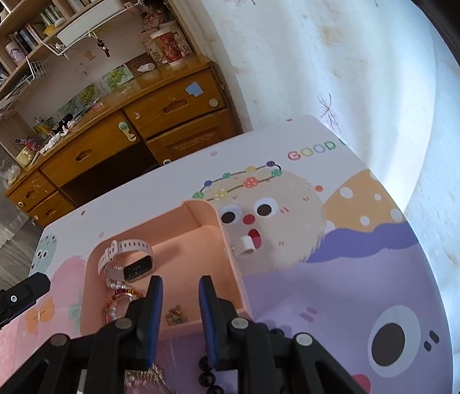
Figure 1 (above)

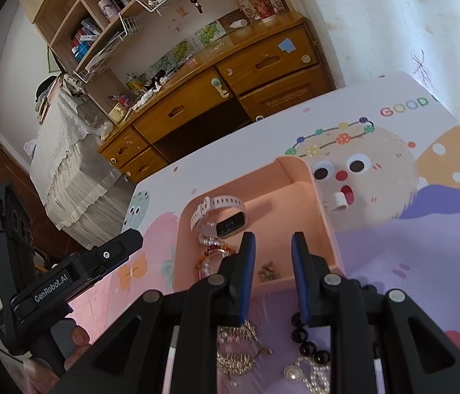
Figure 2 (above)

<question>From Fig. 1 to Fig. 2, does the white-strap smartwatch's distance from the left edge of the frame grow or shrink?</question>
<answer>grow</answer>
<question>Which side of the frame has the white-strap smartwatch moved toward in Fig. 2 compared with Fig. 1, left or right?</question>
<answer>right</answer>
